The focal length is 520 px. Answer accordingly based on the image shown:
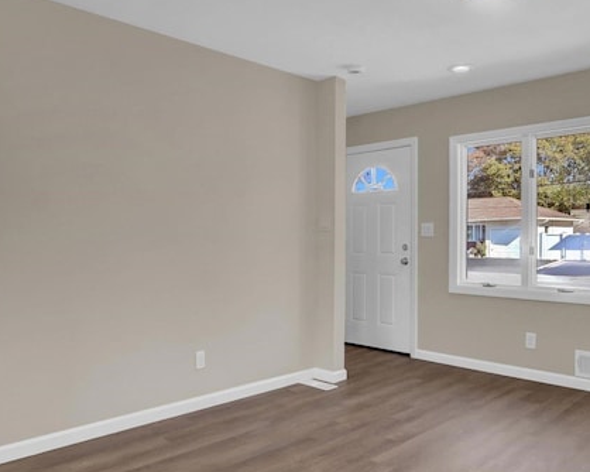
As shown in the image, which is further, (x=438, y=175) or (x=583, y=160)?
(x=438, y=175)

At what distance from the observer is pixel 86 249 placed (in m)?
3.10

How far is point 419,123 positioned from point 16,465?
4.35 m

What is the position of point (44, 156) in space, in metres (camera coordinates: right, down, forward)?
(-1.41, -0.45, 2.93)

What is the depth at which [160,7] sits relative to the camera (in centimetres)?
304

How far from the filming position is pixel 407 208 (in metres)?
5.32

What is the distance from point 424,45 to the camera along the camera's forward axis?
11.9ft

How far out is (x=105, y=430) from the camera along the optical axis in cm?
318

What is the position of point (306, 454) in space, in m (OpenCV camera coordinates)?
(0.07, 1.23, 2.95)

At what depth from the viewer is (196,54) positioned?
364 cm

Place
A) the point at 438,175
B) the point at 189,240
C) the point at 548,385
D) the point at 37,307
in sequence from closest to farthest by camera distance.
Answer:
the point at 37,307 → the point at 189,240 → the point at 548,385 → the point at 438,175

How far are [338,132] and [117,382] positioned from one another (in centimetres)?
259

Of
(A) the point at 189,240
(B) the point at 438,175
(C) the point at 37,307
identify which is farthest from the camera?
(B) the point at 438,175

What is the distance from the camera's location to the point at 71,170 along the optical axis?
9.97 feet

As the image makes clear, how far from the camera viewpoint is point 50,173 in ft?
9.69

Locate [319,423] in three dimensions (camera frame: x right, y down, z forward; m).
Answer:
(0.16, 1.23, 3.44)

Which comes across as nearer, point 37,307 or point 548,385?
point 37,307

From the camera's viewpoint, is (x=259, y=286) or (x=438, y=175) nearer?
(x=259, y=286)

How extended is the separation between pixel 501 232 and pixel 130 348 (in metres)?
3.35

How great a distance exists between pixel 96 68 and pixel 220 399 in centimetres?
239

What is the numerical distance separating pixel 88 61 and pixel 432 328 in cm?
382

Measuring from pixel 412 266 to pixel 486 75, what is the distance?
1946 millimetres

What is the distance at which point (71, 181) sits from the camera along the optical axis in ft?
9.97
